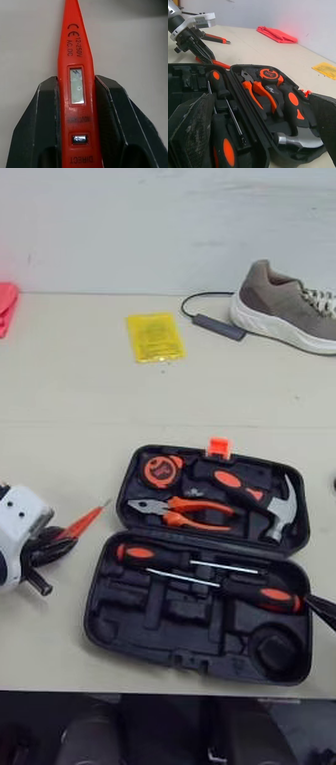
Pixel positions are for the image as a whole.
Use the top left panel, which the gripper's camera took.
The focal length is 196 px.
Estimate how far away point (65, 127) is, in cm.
8.1
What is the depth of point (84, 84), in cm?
8.9
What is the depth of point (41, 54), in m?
0.108
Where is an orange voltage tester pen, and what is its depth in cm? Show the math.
Position in the image: (75, 58)
Endpoints: (57, 83), (94, 81)
Span in the image = √((94 - 57)² + (83 - 81)²) = 37 px
Actual span ≈ 1.7 cm
Depth = focal length · actual span / span in the image = 196 · 1.7 / 37 = 9.0 cm
